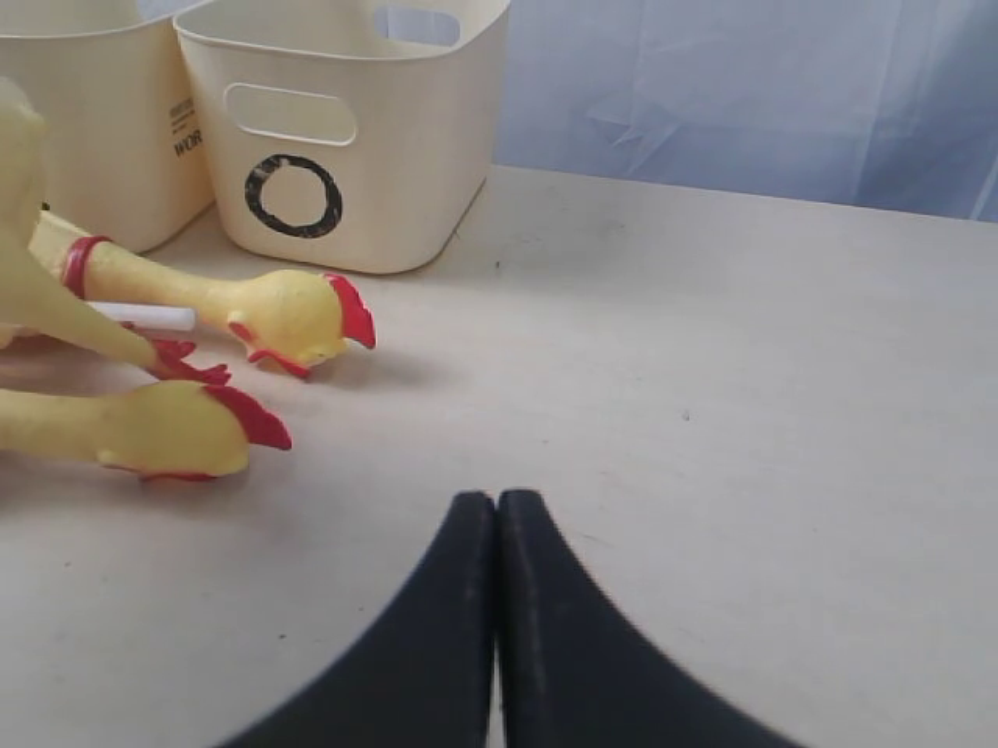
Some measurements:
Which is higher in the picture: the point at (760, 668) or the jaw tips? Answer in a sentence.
In the picture, the jaw tips appear higher than the point at (760, 668).
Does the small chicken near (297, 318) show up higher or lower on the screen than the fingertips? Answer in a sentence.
The small chicken near (297, 318) is higher in the image.
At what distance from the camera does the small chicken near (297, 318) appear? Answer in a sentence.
The range from the camera to the small chicken near (297, 318) is 39.6 cm.
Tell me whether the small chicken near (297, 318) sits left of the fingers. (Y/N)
Y
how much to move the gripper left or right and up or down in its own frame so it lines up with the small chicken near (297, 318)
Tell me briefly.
The gripper should go 10.0 cm left and 5.5 cm down.
